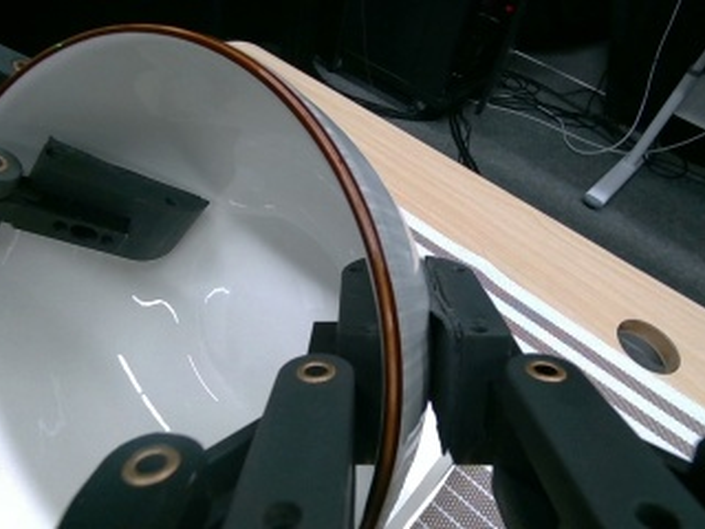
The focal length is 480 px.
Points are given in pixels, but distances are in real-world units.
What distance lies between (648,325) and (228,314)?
0.365 meters

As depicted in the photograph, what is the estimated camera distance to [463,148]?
5.495ft

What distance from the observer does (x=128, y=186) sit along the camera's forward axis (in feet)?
0.324

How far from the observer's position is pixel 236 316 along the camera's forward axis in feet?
0.510

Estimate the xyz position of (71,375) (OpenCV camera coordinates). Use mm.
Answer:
(-88, 35, 151)

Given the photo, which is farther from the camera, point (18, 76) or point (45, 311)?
point (45, 311)

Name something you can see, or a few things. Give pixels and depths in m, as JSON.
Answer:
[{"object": "bowl", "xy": [117, 331], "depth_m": 0.153}, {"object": "mat", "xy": [558, 331], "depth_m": 0.360}]

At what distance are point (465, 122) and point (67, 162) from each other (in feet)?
6.176

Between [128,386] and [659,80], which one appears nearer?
[128,386]

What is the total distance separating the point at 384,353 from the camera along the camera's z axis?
0.072 metres

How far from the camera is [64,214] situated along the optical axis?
93 millimetres

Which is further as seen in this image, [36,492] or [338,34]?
[338,34]

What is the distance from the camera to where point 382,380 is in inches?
2.95

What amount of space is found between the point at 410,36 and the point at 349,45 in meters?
0.224

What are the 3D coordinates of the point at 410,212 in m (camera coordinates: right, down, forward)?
(0.052, -0.046, 0.423)

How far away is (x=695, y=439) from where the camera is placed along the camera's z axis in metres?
0.316

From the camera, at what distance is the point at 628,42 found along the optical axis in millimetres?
1745

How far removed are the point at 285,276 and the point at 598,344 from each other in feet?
0.992
